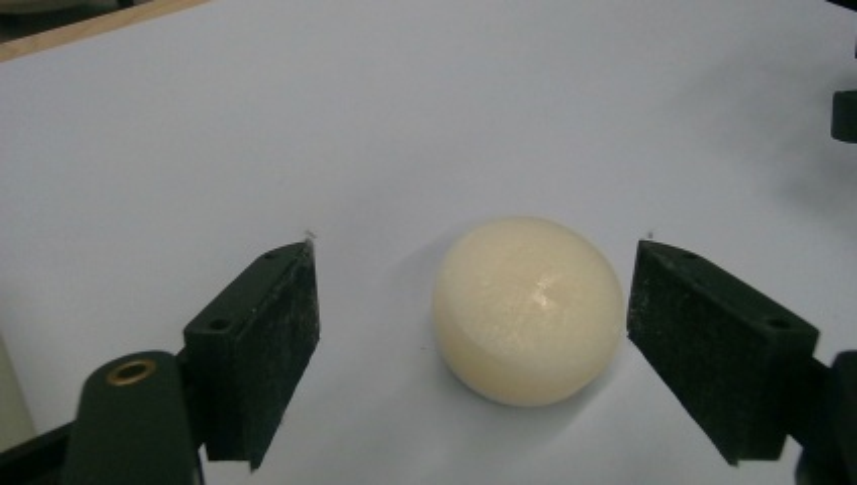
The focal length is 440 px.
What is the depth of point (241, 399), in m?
0.067
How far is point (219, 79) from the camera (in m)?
0.267
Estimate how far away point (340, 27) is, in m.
0.302
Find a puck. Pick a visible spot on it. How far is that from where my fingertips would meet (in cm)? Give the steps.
Where the fingertips would meet: at (466, 271), depth ~ 11.4 cm
Puck: at (526, 308), depth ~ 14.4 cm
Forward = object depth - fingertip depth = 14.4 - 11.4 = 3.0 cm
Right of the fingertips ~ 2.3 cm
Down from the fingertips ~ 1.4 cm
Straight-line distance = sqrt(forward**2 + right**2 + down**2) = sqrt(3.0**2 + 2.3**2 + 1.4**2) = 4.0 cm
